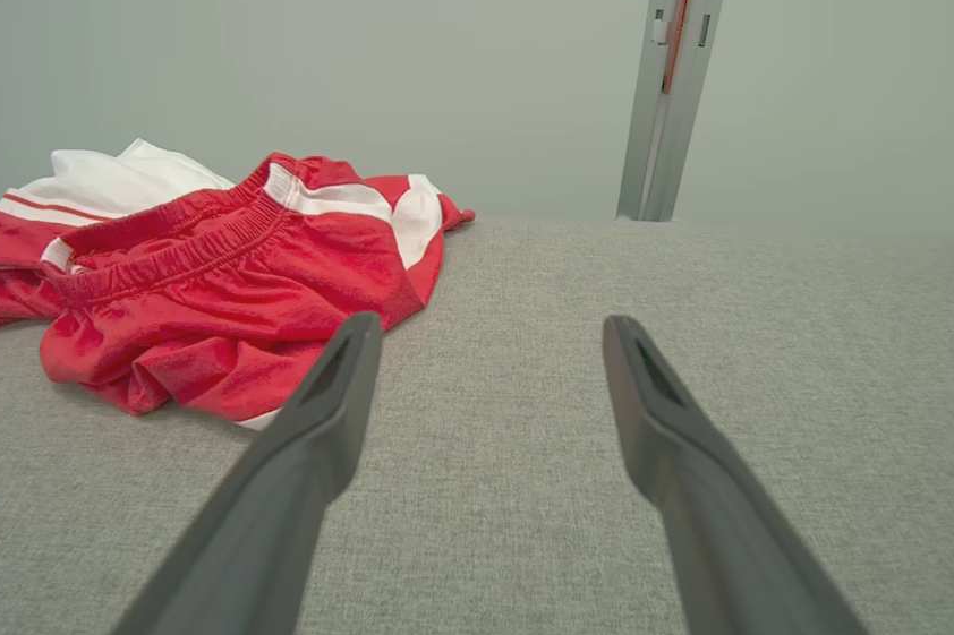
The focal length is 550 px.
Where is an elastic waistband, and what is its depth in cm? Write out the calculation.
Pixel: (245, 205)
Opposite edges: (51, 283), (273, 199)
Size in pixels = √((273 - 51)² + (283 - 199)²) = 237 px
True size ≈ 12.3 cm
Distance = focal length × true size / size in pixels = 550 × 12.3 / 237 = 28.5 cm
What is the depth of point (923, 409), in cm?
26.1
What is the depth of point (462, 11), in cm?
65.4
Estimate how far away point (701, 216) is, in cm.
76.7
